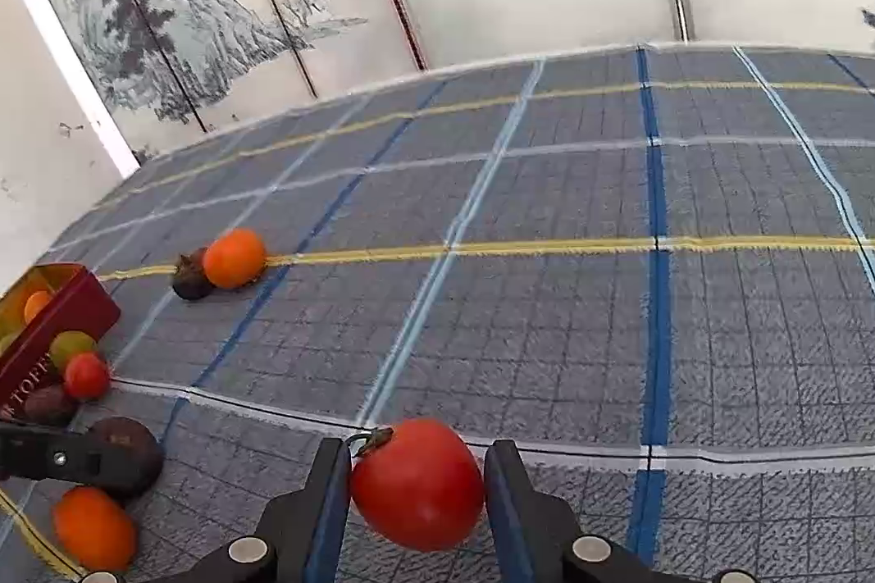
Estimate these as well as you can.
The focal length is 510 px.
width of the red tomato at 418,486 in scene: 29 millimetres.
distant one of the red tomato at 418,486, the green fruit at 68,342: The green fruit.
